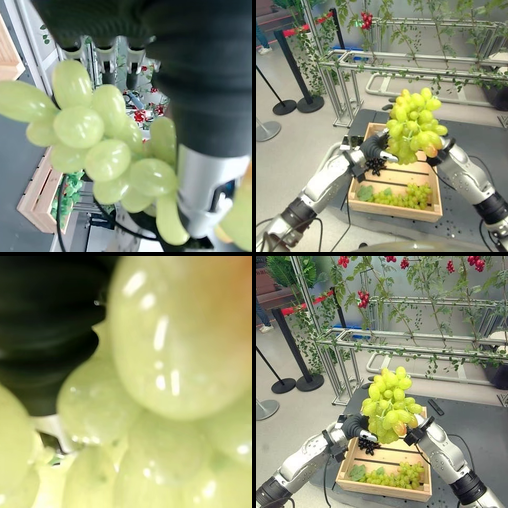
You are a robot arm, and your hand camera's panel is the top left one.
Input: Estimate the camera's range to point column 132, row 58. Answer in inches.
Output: approx. 6.4in
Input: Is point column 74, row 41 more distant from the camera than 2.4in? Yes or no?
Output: yes
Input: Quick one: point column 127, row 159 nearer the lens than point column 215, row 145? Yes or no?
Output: no
